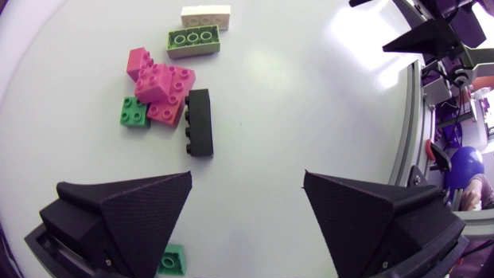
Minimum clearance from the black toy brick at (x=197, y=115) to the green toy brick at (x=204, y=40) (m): 0.057
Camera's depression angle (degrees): 78
